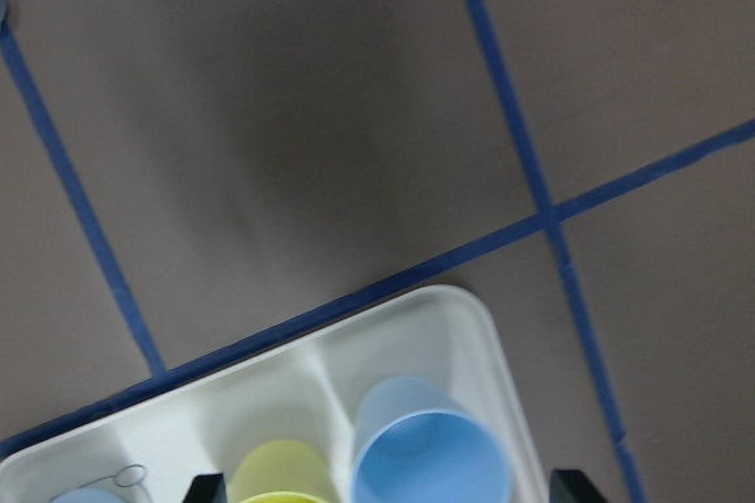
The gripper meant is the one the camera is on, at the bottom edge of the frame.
Projected onto the approach axis, the distance from the fingertips to the IKEA cup seen at (432, 480) comes to one hundred fifty-nine millimetres.
Measured left/right from the fingertips, the IKEA cup seen at (432, 480) sits thirty-seven millimetres to the right.
